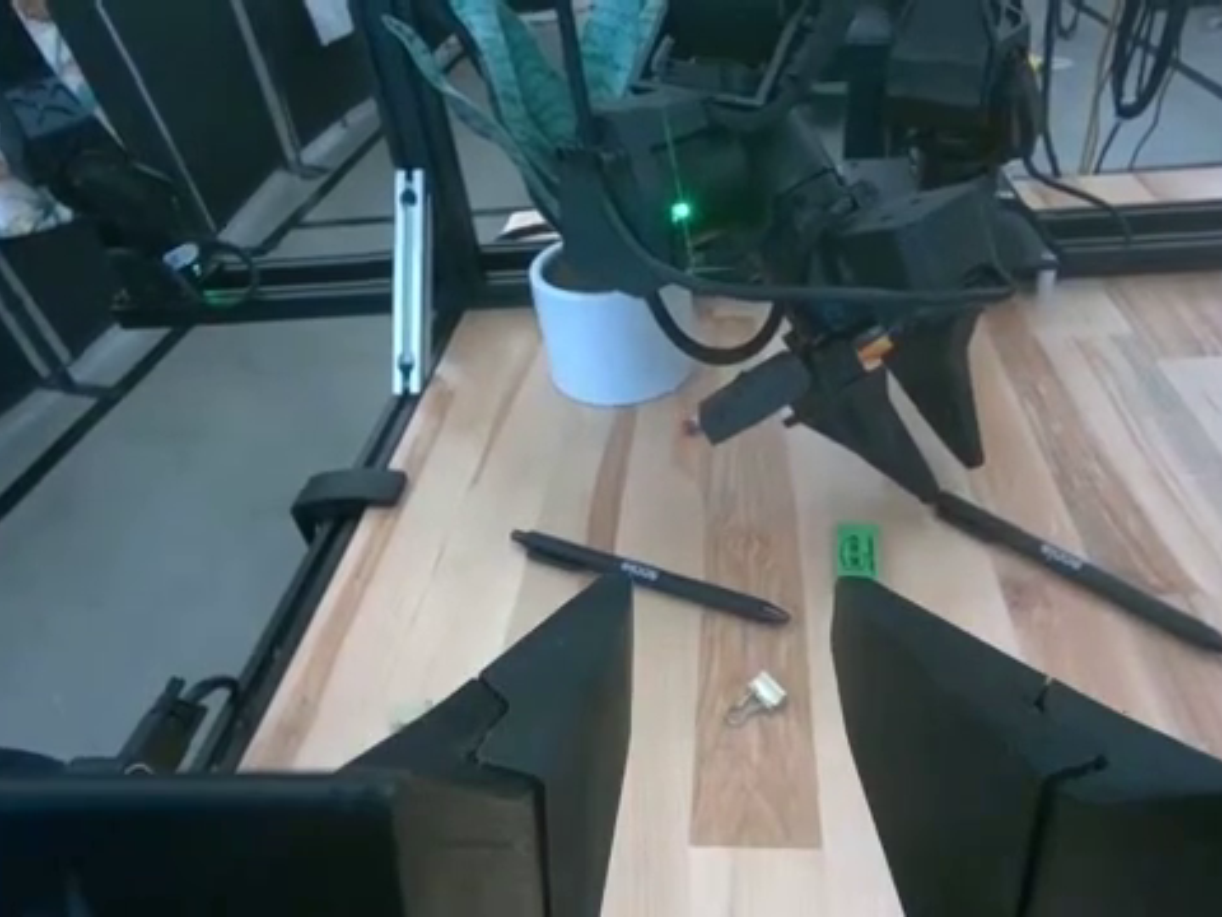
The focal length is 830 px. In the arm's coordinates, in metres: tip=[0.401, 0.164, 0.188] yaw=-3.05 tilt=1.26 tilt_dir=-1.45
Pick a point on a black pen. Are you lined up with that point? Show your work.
Black pen: at (963, 513)
Spot straight below the gripper: below the image
Gap right in the image ≈ 0.122 m
Gap up in the image ≈ 0.227 m
Image right, in the arm's axes = (cos(yaw), sin(yaw)) = (cos(-3.05), sin(-3.05)) = (-0.996, -0.091)
Image up, in the arm's axes = (-sin(yaw), cos(yaw)) = (0.091, -0.996)
Move = gap right · image right + gap up · image up = 0.122 · (-0.996, -0.091) + 0.227 · (0.091, -0.996) = (-0.101, -0.237) m
New position = tip + move = (0.401, 0.164) + (-0.101, -0.237) = (0.300, -0.073) m
Length of the move = √((-0.101)² + (-0.237)²) = 0.258 m
Lined up (within 0.02 m)? 0.258 ≥ 0.02, so no
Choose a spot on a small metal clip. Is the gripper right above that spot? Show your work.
Small metal clip: at (765, 696)
Spot straight below the gripper: below the image
Gap right in the image ≈ 0.017 m
Gap up in the image ≈ 0.131 m
Image right, in the arm's axes = (cos(yaw), sin(yaw)) = (cos(-3.05), sin(-3.05)) = (-0.996, -0.091)
Image up, in the arm's axes = (-sin(yaw), cos(yaw)) = (0.091, -0.996)
Move = gap right · image right + gap up · image up = 0.017 · (-0.996, -0.091) + 0.131 · (0.091, -0.996) = (-0.005, -0.132) m
New position = tip + move = (0.401, 0.164) + (-0.005, -0.132) = (0.396, 0.032) m
Length of the move = √((-0.005)² + (-0.132)²) = 0.132 m
Lined up (within 0.02 m)? 0.132 ≥ 0.02, so no
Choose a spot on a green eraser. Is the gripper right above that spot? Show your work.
Green eraser: at (854, 533)
Spot straight below the gripper: below the image
Gap right in the image ≈ 0.068 m
Gap up in the image ≈ 0.217 m
Image right, in the arm's axes = (cos(yaw), sin(yaw)) = (cos(-3.05), sin(-3.05)) = (-0.996, -0.091)
Image up, in the arm's axes = (-sin(yaw), cos(yaw)) = (0.091, -0.996)
Move = gap right · image right + gap up · image up = 0.068 · (-0.996, -0.091) + 0.217 · (0.091, -0.996) = (-0.048, -0.222) m
New position = tip + move = (0.401, 0.164) + (-0.048, -0.222) = (0.353, -0.058) m
Length of the move = √((-0.048)² + (-0.222)²) = 0.227 m
Lined up (within 0.02 m)? 0.227 ≥ 0.02, so no
